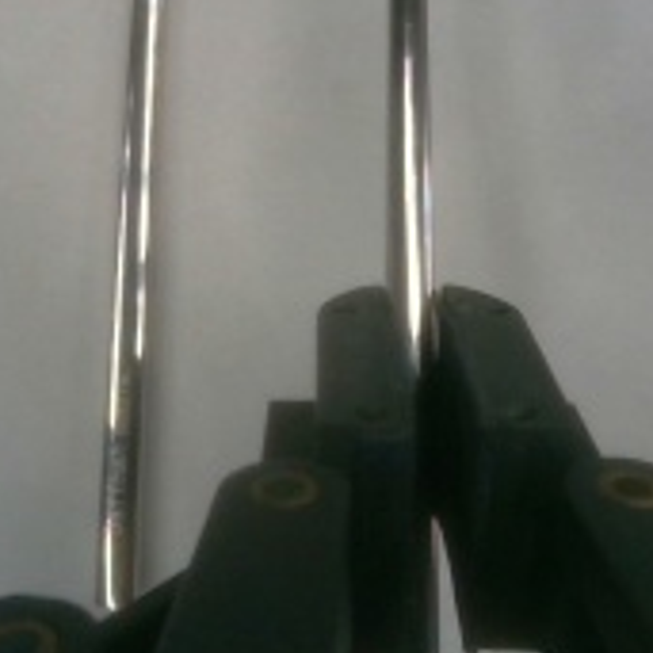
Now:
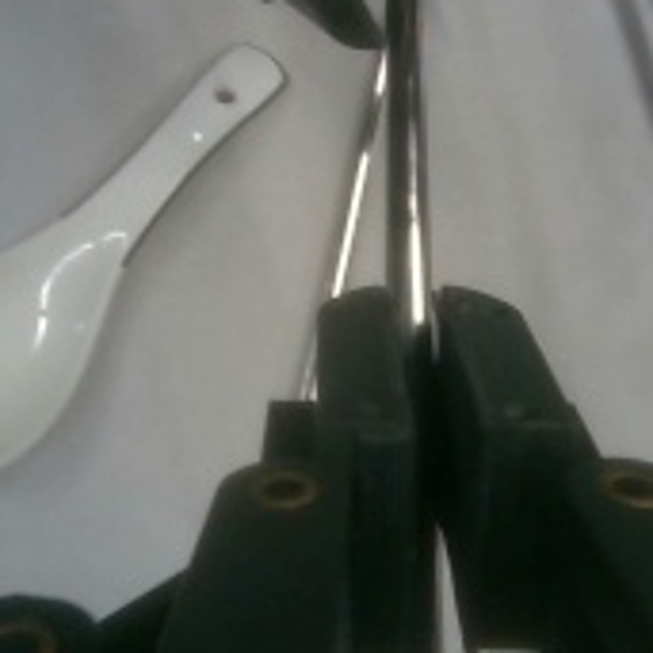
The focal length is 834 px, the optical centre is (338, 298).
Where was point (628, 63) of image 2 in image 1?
out of view
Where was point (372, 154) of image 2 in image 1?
out of view
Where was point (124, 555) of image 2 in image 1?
out of view
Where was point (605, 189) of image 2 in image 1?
out of view
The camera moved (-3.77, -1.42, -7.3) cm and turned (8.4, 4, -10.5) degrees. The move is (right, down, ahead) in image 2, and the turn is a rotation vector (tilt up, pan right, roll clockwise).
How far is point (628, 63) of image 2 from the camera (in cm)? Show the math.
In image 1: out of view, so can't triangulate
Depth: about 24.4 cm
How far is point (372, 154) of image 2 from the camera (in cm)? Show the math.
In image 1: out of view, so can't triangulate
Depth: about 22.5 cm
